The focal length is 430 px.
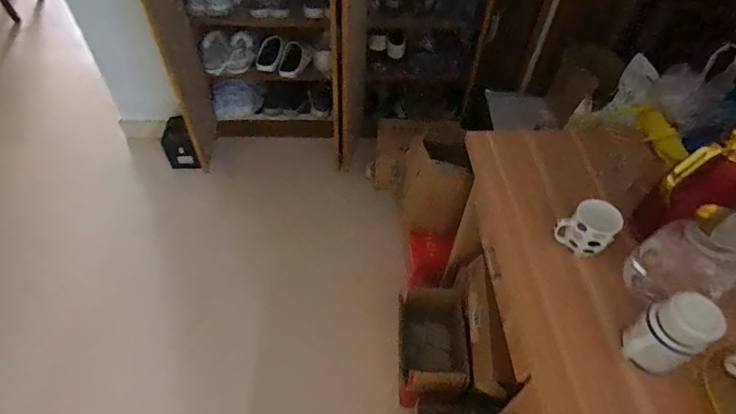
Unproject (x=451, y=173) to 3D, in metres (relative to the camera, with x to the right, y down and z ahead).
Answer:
(0.269, -0.108, 1.397)

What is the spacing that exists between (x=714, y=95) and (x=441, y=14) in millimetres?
1055

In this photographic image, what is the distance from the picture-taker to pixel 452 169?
1393 millimetres

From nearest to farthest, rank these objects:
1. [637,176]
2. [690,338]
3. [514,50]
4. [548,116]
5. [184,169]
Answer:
1. [690,338]
2. [637,176]
3. [548,116]
4. [514,50]
5. [184,169]

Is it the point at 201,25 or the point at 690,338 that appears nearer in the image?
the point at 690,338

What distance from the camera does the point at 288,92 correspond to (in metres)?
1.96

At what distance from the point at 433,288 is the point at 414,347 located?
0.682ft

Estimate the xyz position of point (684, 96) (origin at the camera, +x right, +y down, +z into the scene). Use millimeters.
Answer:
(742, -259, 1012)

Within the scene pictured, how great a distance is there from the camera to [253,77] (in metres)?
1.87

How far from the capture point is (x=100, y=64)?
1664 millimetres

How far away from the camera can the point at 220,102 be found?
1.93m

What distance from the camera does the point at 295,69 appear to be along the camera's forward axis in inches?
73.69

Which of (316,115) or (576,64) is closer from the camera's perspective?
(576,64)

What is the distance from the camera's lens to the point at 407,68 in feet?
6.22

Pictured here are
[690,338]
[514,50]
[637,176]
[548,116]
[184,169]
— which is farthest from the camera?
[184,169]

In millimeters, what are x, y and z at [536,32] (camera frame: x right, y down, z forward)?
(668, -695, 1712)

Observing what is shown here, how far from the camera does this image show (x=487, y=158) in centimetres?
107.0

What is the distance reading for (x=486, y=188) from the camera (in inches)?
41.22

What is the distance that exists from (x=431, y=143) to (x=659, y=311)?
843mm

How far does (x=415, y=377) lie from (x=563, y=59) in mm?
1288

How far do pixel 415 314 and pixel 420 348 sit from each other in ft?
0.37

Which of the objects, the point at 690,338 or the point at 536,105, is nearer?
the point at 690,338

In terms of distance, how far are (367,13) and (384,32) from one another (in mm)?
110
